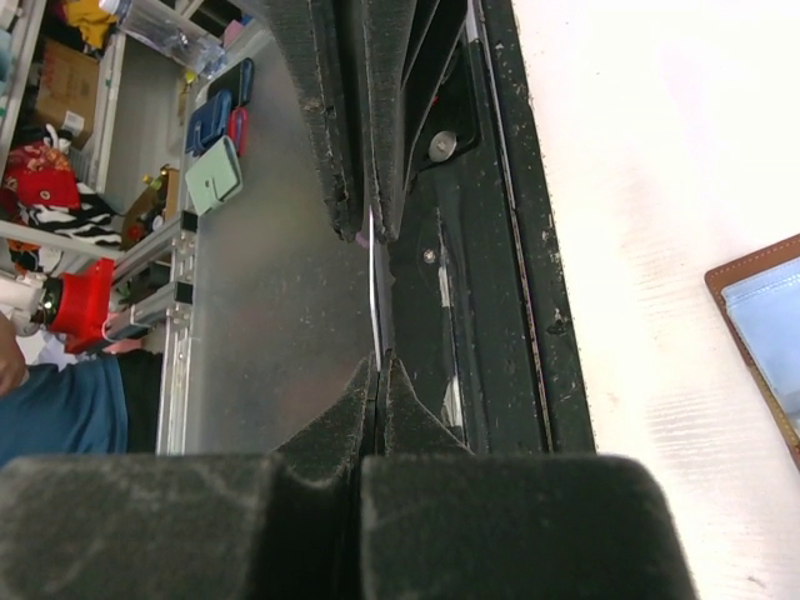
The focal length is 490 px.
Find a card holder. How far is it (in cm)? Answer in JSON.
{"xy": [213, 178], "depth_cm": 70.1}
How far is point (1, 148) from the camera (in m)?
1.791
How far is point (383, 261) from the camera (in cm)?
46.6
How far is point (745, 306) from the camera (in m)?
0.262
